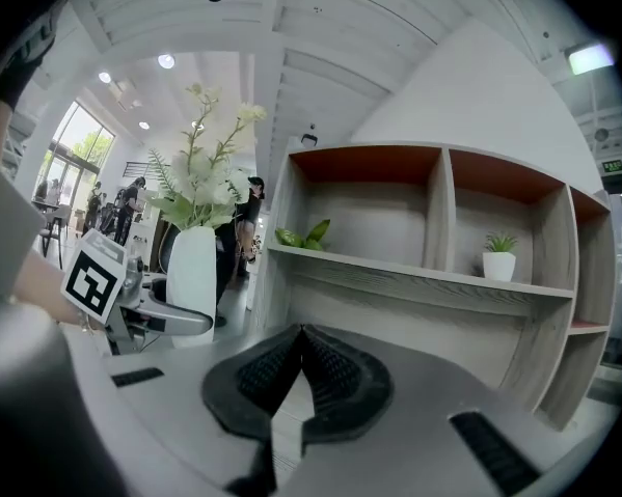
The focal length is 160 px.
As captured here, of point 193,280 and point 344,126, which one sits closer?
point 193,280

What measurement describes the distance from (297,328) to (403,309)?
299 mm

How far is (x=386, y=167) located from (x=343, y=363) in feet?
1.173

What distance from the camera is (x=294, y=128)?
1.988 metres

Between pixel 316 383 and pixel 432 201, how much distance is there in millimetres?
350

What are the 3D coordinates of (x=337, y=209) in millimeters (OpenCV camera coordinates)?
(70, -103, 399)

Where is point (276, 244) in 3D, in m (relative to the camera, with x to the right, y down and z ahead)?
(-0.067, -0.008, 0.300)

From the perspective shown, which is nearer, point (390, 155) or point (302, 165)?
point (390, 155)

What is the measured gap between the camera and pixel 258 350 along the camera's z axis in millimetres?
69

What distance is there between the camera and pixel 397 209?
1.107ft

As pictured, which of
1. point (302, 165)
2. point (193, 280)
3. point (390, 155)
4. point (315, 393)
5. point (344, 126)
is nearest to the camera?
point (315, 393)

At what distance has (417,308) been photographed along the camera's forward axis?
287mm

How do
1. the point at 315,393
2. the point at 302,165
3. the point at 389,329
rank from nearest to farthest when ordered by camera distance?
1. the point at 315,393
2. the point at 389,329
3. the point at 302,165

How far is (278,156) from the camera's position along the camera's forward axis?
2725 millimetres

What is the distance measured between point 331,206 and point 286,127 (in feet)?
7.716

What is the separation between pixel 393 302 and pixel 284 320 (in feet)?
0.909

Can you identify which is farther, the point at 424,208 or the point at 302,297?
the point at 302,297

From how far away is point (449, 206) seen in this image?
0.182 meters

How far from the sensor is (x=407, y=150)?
23.3 cm

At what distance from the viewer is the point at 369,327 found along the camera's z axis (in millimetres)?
322

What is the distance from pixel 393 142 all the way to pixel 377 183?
0.445ft

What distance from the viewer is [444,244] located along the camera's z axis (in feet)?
0.626

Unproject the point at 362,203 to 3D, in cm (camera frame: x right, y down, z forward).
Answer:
(12.9, -11.1, 37.4)
